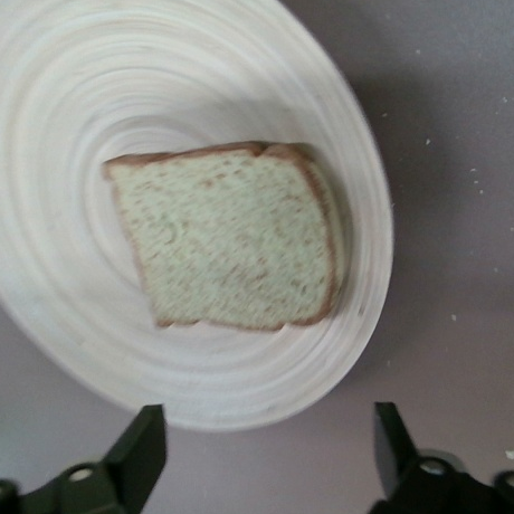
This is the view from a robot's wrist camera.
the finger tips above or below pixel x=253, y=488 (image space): Above.
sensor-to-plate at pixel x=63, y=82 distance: 10.0 in.
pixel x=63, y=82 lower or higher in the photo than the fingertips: Higher.
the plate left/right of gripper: Left.
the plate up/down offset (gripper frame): Up by 6.1 in.
